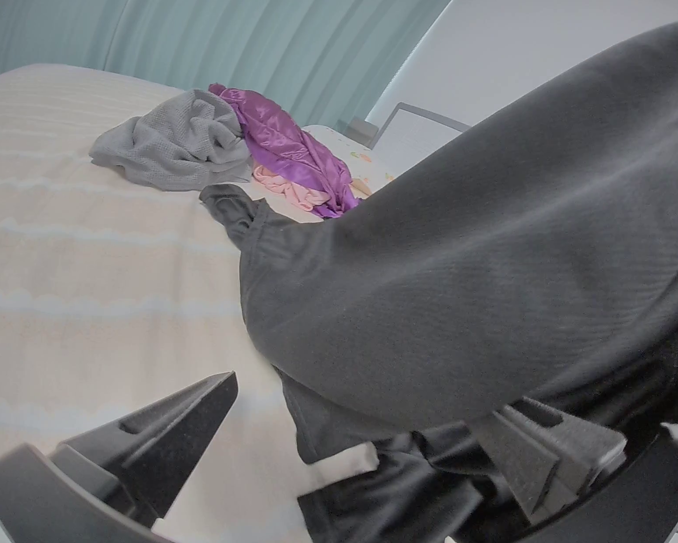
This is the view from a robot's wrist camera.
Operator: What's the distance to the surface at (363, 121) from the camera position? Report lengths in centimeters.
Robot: 137.3 centimetres
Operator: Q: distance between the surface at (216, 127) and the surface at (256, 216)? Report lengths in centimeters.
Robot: 14.0 centimetres
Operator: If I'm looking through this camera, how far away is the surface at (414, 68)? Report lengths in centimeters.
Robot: 108.3 centimetres
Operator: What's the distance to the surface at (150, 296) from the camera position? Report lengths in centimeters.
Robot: 14.3 centimetres
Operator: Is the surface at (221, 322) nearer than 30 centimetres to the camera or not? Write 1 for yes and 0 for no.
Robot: 1
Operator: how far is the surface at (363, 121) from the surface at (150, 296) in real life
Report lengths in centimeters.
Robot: 164.3 centimetres
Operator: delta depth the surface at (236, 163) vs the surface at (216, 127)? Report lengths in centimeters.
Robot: 7.5 centimetres
